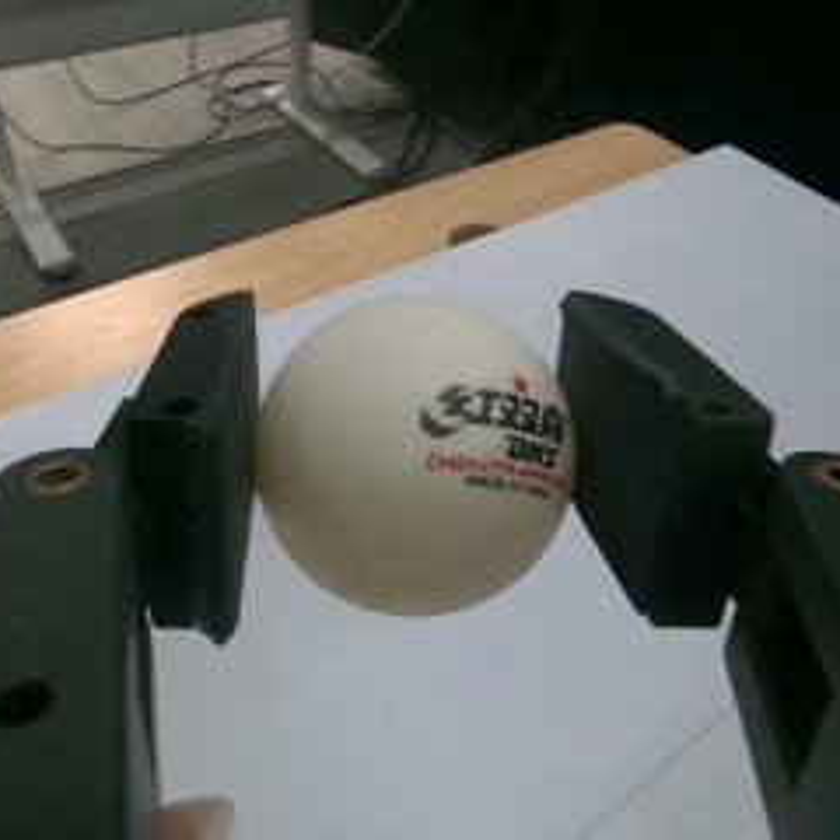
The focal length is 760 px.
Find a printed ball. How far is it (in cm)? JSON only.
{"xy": [414, 460], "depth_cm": 9.5}
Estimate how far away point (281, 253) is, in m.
0.529
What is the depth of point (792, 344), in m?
0.455
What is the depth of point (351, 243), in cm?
54.1
